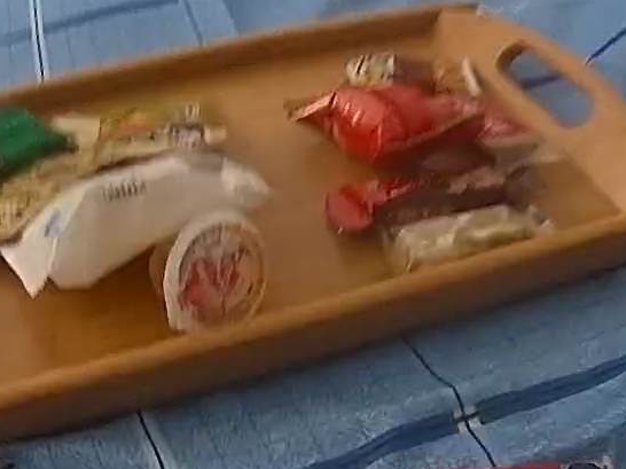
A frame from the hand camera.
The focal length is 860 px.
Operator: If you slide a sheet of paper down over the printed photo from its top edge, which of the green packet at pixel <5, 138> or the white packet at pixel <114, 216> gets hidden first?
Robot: the green packet
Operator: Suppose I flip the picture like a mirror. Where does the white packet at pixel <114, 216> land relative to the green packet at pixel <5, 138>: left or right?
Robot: left
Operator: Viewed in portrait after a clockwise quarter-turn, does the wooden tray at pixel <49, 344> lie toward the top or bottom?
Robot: top
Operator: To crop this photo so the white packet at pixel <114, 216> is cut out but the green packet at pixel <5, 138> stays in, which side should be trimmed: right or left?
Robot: right
